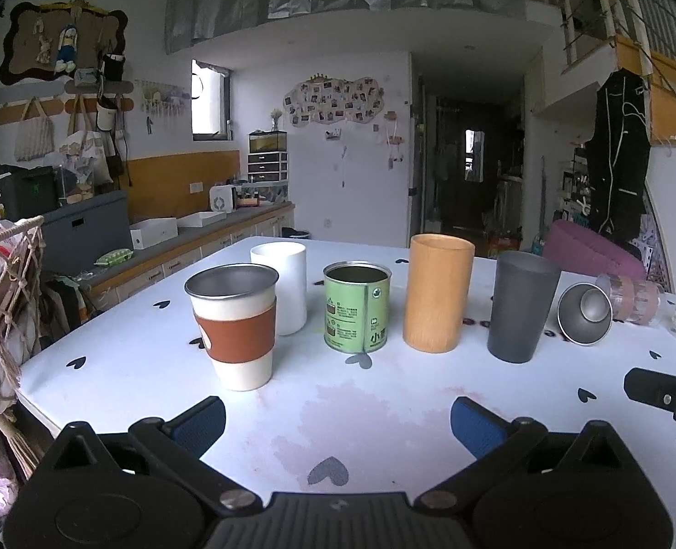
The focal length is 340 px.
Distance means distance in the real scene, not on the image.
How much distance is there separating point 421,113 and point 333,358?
3.564 metres

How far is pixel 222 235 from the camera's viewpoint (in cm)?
213.4

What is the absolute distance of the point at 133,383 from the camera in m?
0.292

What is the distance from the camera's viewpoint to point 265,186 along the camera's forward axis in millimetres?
2905

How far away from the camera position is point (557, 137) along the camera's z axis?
6.992ft

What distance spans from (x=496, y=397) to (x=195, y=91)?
10.190 feet

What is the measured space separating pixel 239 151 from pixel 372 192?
137.1 centimetres

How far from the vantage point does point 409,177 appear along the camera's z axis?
279.4cm

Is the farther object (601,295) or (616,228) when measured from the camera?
(616,228)

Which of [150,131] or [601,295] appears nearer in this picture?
[601,295]

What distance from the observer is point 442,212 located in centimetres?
440.8

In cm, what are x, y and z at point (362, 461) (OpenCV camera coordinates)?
(1.8, 13.3, 21.8)

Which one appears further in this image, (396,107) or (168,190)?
(396,107)

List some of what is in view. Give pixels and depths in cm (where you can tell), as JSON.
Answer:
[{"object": "net bag", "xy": [5, 315]}, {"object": "green tin", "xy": [358, 307], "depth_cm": 33.9}]

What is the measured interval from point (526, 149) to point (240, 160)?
2.636 m

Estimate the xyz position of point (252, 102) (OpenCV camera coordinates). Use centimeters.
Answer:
(-81.5, -169.6, 294.3)

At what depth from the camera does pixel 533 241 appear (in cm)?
249.7

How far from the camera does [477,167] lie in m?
4.152
